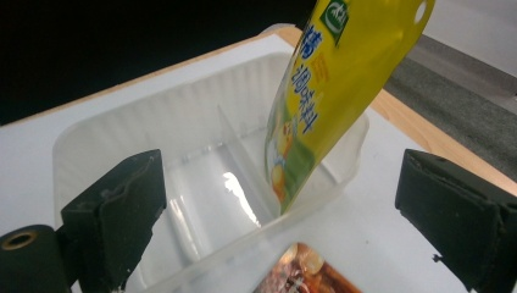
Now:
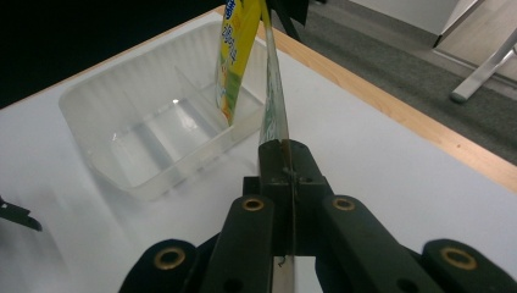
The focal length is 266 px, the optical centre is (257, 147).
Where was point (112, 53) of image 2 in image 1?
[161, 59]
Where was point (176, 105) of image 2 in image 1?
[211, 152]
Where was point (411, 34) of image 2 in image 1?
[489, 76]
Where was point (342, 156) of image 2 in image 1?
[445, 282]
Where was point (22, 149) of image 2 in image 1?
[21, 179]
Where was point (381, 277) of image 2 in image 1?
on the gripper
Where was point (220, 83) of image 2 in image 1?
[276, 146]
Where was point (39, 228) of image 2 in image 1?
out of view
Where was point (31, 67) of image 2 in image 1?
[82, 66]
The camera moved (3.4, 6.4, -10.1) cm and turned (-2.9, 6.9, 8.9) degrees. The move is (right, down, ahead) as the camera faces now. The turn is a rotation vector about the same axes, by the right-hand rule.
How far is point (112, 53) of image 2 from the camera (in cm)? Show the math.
Same point in image 1: (161, 59)
Lens distortion: small
Corrected for the turn = (161, 59) rotated by (2.9, -6.9, -8.9) degrees = (106, 58)
Parallax in x = 106 - 112 = -6 px, too small to triangulate
Depth ≈ 127.1 cm
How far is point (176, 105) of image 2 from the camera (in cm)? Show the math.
Same point in image 1: (211, 152)
Lens distortion: small
Corrected for the turn = (211, 152) rotated by (2.9, -6.9, -8.9) degrees = (178, 148)
Parallax in y = 148 - 105 = 43 px
Pixels from centre = 148 - 147 = 1 px
Depth = (focal length · move down - pixels from centre · move ahead) / parallax = (266 · 6.4 - 1 · (-10.1)) / 43 = (1702.4 - (-10.1)) / 43 = 1712.5 / 43 = 39.8 cm
